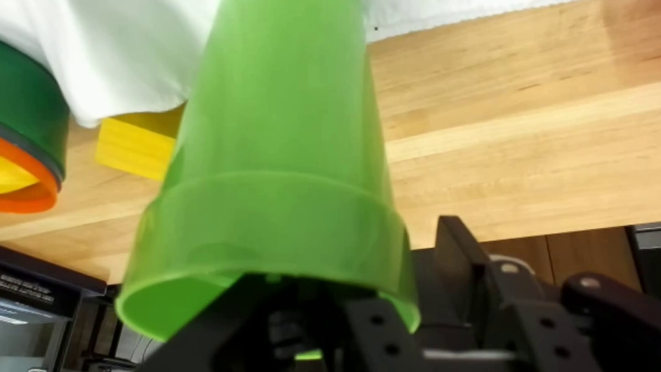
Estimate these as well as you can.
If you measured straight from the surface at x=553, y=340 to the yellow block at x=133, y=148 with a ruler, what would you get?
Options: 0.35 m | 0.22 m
0.22 m
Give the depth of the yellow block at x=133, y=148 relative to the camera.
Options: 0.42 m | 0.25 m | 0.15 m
0.25 m
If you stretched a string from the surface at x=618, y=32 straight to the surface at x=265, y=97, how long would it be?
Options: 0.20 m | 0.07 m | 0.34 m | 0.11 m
0.20 m
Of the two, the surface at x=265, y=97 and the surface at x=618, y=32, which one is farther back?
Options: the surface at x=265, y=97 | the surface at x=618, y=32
the surface at x=618, y=32
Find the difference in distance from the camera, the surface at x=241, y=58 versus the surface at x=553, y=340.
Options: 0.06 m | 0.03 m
0.06 m
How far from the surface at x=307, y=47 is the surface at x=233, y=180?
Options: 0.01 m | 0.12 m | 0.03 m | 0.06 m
0.06 m
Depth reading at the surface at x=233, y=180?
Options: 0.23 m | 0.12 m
0.12 m
